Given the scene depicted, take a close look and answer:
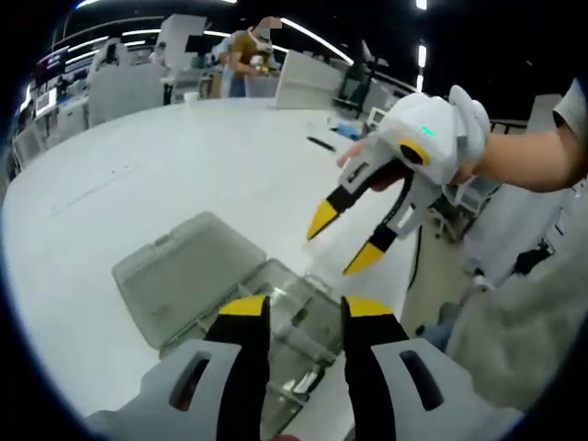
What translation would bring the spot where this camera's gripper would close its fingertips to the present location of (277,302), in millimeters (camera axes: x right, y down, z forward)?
(-28, 55, 89)

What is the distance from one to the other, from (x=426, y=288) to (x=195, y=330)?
1.720 metres

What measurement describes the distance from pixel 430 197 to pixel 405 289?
197 millimetres

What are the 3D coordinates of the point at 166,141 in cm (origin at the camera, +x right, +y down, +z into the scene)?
(-38.4, -20.3, 42.6)

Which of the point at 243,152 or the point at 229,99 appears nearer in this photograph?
the point at 243,152

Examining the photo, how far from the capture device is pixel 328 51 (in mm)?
3747

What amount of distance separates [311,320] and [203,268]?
14.3cm

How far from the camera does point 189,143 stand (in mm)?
445

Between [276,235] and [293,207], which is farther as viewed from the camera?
[293,207]

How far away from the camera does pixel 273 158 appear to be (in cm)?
49.0

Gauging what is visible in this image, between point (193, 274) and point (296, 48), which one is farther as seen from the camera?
point (296, 48)

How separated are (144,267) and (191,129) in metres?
0.525

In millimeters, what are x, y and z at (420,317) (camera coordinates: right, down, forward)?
(857, 755, 1082)

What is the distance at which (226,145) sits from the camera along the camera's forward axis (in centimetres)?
48.4

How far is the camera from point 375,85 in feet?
13.845

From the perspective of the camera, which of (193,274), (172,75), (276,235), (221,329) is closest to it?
(221,329)

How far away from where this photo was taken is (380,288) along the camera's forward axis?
0.270 meters

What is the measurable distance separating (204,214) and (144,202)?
0.139 m

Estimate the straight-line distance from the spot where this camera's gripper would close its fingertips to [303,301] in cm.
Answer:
10.1

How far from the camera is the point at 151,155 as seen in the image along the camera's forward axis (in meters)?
0.360

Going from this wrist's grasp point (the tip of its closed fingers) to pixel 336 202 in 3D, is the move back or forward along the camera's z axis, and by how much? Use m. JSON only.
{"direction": "forward", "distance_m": 0.069}

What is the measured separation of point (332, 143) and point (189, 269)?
0.684 metres

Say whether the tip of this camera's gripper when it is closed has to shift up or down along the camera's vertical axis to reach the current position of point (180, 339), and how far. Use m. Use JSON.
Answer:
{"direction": "down", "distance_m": 0.058}

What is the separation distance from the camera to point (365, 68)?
1.720 metres

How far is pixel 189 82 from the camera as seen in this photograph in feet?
6.550

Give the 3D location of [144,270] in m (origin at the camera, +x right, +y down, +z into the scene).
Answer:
(-0.188, 0.068, 0.168)

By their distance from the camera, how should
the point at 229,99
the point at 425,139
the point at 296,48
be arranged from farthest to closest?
the point at 296,48, the point at 229,99, the point at 425,139
